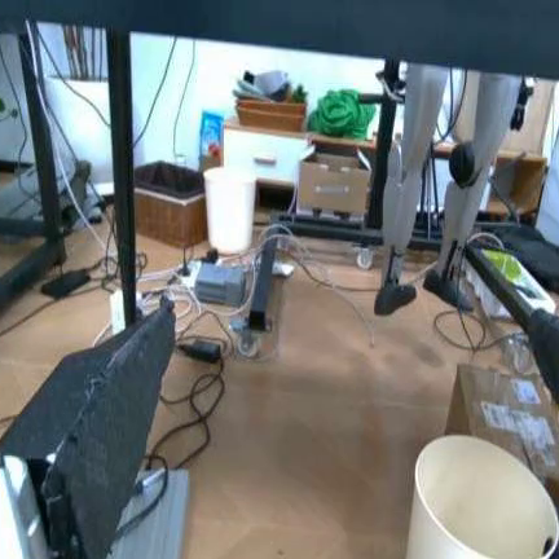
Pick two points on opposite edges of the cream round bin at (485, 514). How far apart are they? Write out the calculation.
Actual size ≈ 22.9 cm
Edge pixels: (412, 512), (557, 517)
Size in the image = sqrt((557 - 412)^2 + (517 - 512)^2) = 145 px
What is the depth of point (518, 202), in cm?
245.4
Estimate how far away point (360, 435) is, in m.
1.170
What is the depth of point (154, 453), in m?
1.045
